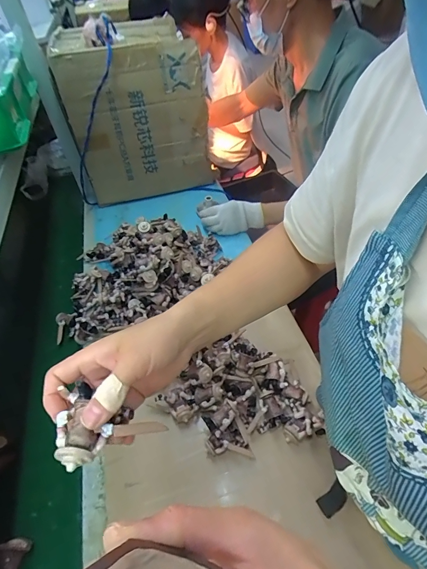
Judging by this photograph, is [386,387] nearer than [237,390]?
Yes

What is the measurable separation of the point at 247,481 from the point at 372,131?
49.9 centimetres

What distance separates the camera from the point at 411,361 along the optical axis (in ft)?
0.737

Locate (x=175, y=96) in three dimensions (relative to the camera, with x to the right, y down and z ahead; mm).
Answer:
(-107, -521, 940)

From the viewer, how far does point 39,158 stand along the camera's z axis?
116.5cm

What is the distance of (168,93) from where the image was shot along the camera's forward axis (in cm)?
93.3

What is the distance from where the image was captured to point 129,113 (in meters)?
0.921

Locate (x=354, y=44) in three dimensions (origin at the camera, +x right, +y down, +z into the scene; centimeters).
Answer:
(30.4, -51.8, 73.1)

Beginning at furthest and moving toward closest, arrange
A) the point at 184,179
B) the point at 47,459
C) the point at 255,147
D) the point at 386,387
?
the point at 255,147 → the point at 184,179 → the point at 47,459 → the point at 386,387

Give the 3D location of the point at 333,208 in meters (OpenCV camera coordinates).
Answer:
(0.108, -0.069, 0.306)

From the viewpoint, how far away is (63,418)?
0.260 m

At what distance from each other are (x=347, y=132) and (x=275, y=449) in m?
0.468

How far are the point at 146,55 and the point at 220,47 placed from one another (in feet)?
2.296

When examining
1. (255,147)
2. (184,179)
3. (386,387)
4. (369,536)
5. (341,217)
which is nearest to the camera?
(386,387)

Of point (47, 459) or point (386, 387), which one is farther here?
point (47, 459)

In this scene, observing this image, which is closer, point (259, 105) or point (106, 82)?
point (106, 82)

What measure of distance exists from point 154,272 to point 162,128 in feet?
1.662

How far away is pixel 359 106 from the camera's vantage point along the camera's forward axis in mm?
264

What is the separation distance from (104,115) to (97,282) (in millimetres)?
452

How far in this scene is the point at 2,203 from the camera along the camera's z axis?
51.1 cm

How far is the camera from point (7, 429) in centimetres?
61.1

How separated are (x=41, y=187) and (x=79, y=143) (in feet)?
1.184

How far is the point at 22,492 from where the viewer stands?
0.539 meters
